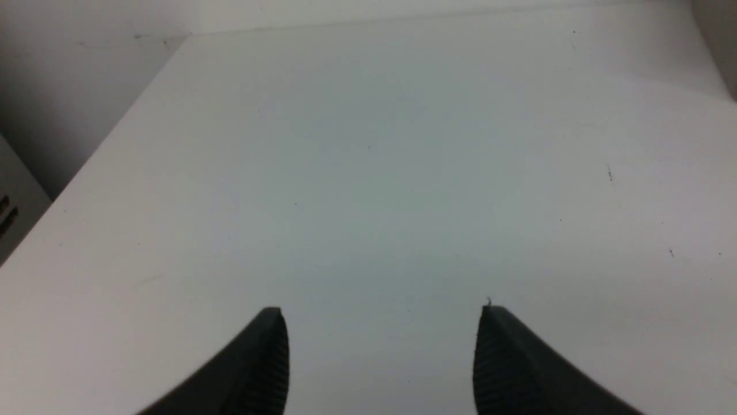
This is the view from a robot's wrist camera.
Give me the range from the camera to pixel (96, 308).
311 millimetres

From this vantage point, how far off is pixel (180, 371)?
273 millimetres

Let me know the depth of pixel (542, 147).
369 millimetres

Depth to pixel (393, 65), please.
478 millimetres

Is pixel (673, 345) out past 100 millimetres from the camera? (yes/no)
yes

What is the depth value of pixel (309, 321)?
286 millimetres

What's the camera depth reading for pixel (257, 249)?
330 millimetres

